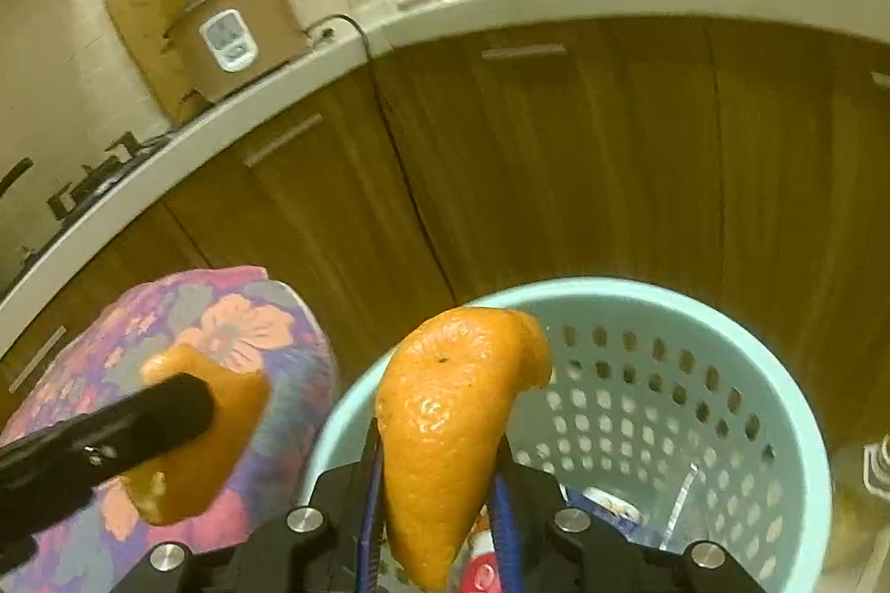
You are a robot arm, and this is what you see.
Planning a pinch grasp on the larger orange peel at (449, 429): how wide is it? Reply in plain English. The width across the larger orange peel at (449, 429) works out to 3.2 centimeters.
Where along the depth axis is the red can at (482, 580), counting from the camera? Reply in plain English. The distance from the camera to the red can at (482, 580) is 29.3 centimeters.
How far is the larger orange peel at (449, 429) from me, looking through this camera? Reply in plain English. The distance from the camera to the larger orange peel at (449, 429) is 9.5 centimeters.
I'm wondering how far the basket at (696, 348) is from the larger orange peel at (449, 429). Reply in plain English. As the crow flies, the larger orange peel at (449, 429) to the basket at (696, 348) is 20.0 centimeters.
